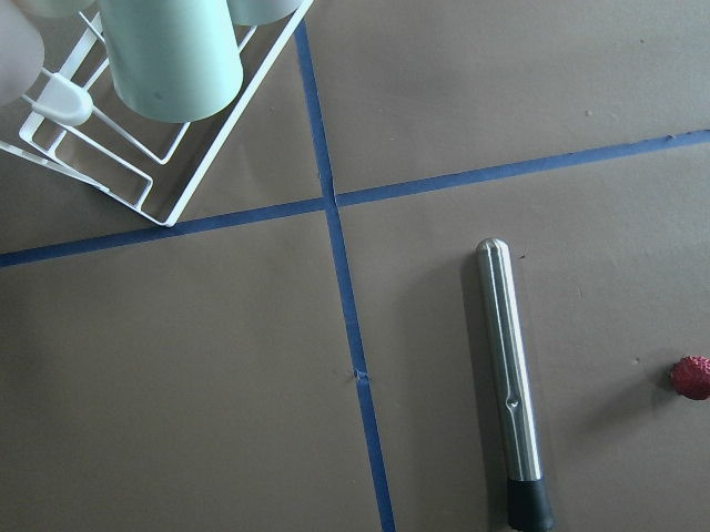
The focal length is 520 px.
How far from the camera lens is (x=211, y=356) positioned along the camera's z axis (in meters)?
0.39

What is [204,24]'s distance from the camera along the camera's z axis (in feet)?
0.86

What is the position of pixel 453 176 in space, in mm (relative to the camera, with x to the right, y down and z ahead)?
(74, -70, 392)

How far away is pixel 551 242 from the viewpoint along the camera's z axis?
1.277 ft

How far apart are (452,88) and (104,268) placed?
296 millimetres

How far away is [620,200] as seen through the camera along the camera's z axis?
0.39 metres

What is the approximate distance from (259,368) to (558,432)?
228 mm

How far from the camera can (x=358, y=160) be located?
0.39m

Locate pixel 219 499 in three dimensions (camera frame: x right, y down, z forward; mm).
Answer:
(-101, 170, 380)

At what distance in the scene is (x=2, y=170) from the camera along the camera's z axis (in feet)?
1.28

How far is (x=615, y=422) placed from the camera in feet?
1.26

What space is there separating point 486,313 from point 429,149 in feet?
0.43

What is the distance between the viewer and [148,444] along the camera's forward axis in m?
0.38

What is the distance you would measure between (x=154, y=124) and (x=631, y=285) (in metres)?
0.38

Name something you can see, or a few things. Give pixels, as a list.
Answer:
- cup rack [111,166]
